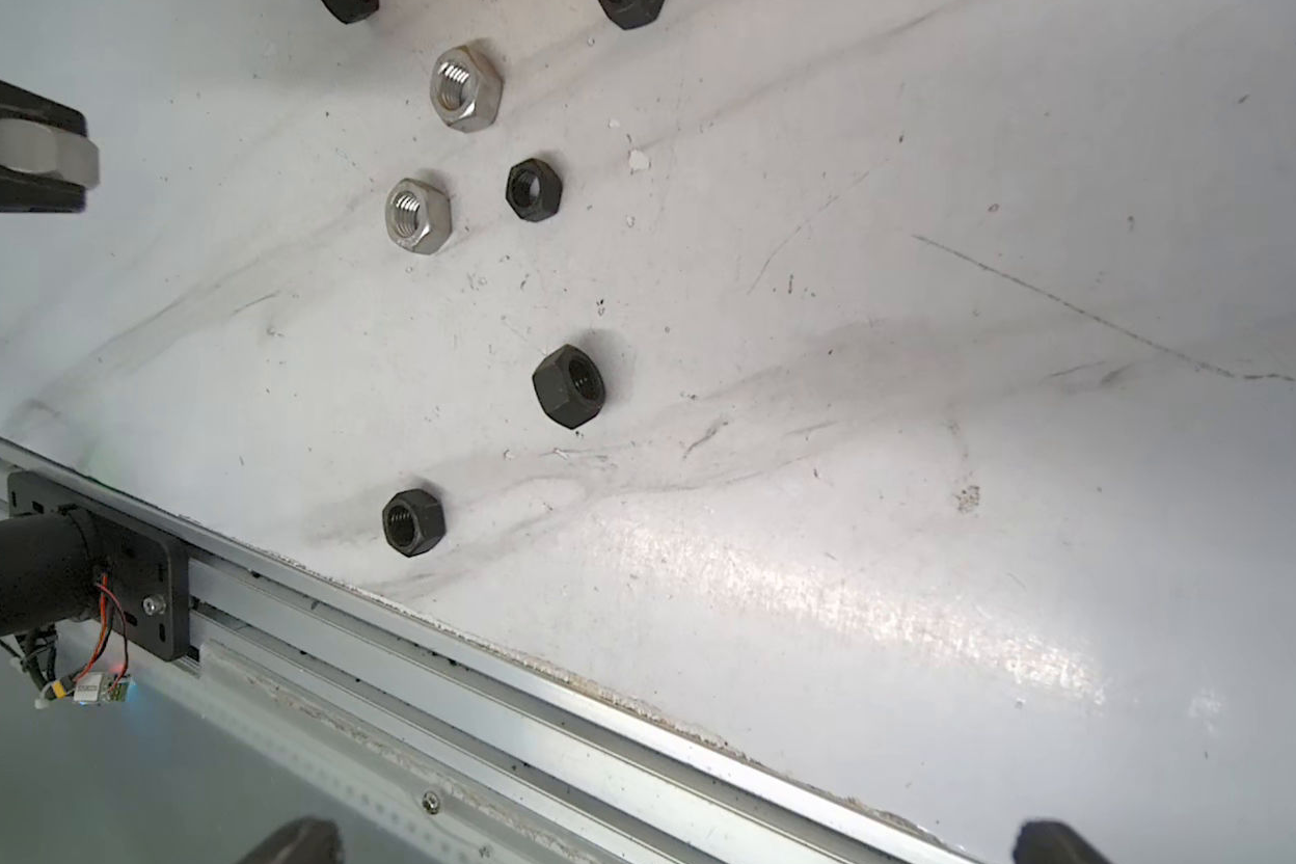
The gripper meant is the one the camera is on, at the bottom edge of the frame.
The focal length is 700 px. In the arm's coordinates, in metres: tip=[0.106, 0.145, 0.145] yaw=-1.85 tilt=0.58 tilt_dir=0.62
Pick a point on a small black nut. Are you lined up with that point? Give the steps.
Small black nut: pixel (533, 190)
Where the gripper would land: (882, 592)
Error right in the image ≈ -0.128 m
Error up in the image ≈ 0.124 m
Image right, in the arm's axes = (cos(yaw), sin(yaw)) = (cos(-1.85), sin(-1.85)) = (-0.276, -0.961)
Image up, in the arm's axes = (-sin(yaw), cos(yaw)) = (0.961, -0.276)
Move = error right × image right + error up × image up = -0.128 × (-0.276, -0.961) + 0.124 × (0.961, -0.276) = (0.154, 0.089) m
Target = tip + move = (0.106, 0.145) + (0.154, 0.089) = (0.260, 0.234) m
Length of the move = √(0.154² + 0.089²) = 0.178 m
Lined up (within 0.02 m)? 0.178 ≥ 0.02, so no
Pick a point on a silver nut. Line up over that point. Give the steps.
Silver nut: pixel (464, 90)
Where the gripper would land: (882, 592)
Error right in the image ≈ -0.156 m
Error up in the image ≈ 0.159 m
Image right, in the arm's axes = (cos(yaw), sin(yaw)) = (cos(-1.85), sin(-1.85)) = (-0.276, -0.961)
Image up, in the arm's axes = (-sin(yaw), cos(yaw)) = (0.961, -0.276)
Move = error right × image right + error up × image up = -0.156 × (-0.276, -0.961) + 0.159 × (0.961, -0.276) = (0.196, 0.106) m
Target = tip + move = (0.106, 0.145) + (0.196, 0.106) = (0.302, 0.251) m
Length of the move = √(0.196² + 0.106²) = 0.223 m
Already lined up (within 0.02 m)? 0.223 ≥ 0.02, so no
